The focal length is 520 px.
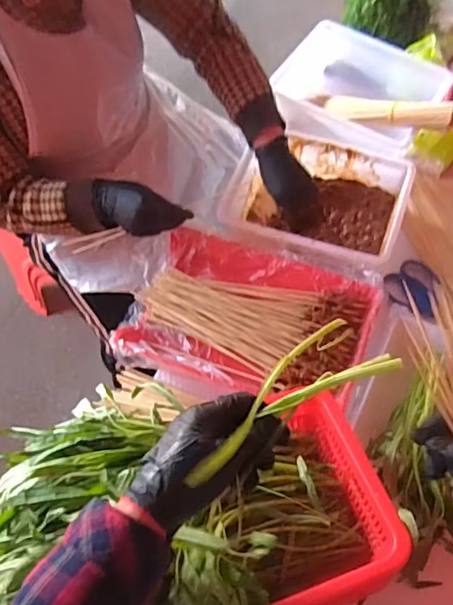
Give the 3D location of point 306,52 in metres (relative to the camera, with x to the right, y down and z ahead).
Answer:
(0.182, -0.528, 1.219)

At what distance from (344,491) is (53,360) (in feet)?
3.505

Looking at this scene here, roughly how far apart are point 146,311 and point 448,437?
0.645m

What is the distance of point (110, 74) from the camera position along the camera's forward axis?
3.036ft

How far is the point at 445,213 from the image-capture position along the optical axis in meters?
1.016

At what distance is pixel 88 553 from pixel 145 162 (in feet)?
2.679

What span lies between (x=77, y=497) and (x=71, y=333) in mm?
1009

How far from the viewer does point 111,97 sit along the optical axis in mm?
938

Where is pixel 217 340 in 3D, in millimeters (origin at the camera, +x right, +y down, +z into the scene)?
(-12, 70, 887)

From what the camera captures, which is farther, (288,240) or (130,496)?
(288,240)

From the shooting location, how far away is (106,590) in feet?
0.982

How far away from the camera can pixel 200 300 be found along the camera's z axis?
905 millimetres

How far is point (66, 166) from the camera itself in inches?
37.27

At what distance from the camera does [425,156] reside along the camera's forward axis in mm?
1053

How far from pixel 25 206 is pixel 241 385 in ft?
1.507

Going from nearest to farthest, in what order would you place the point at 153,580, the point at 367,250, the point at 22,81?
the point at 153,580 → the point at 22,81 → the point at 367,250

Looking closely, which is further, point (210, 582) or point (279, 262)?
point (279, 262)

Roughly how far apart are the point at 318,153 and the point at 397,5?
16.05 inches

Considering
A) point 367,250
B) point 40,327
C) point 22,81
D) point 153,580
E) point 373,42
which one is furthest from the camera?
point 40,327

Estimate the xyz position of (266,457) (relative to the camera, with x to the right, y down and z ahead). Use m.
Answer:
(0.031, 0.121, 0.385)

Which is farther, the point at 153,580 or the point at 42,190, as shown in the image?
the point at 42,190

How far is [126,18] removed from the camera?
0.940m

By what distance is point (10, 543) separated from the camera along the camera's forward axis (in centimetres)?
55.2
